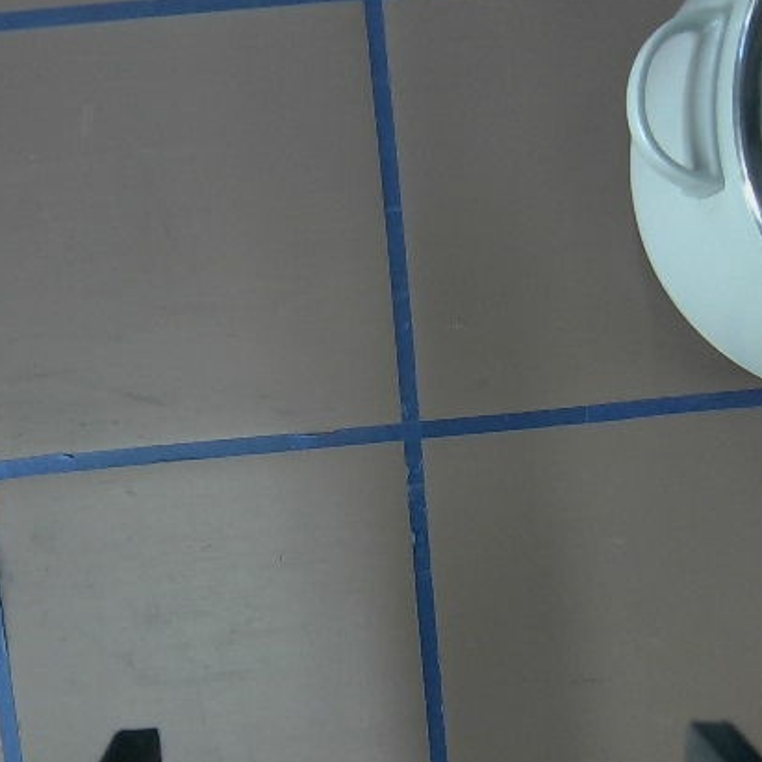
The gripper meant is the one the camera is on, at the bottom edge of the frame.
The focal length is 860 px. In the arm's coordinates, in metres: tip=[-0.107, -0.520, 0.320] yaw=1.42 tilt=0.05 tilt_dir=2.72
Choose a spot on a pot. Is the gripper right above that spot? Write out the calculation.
Pot: at (755, 306)
Going straight down, the gripper lands at: (366, 505)
Error right in the image ≈ 0.168 m
Error up in the image ≈ 0.099 m
Image right, in the arm's axes = (cos(yaw), sin(yaw)) = (cos(1.42), sin(1.42)) = (0.150, 0.989)
Image up, in the arm's axes = (-sin(yaw), cos(yaw)) = (-0.989, 0.150)
Move = error right · image right + error up · image up = 0.168 · (0.150, 0.989) + 0.099 · (-0.989, 0.150) = (-0.073, 0.181) m
New position = tip + move = (-0.107, -0.520) + (-0.073, 0.181) = (-0.180, -0.339) m
Length of the move = √((-0.073)² + 0.181²) = 0.195 m
Lined up (within 0.02 m)? 0.195 ≥ 0.02, so no
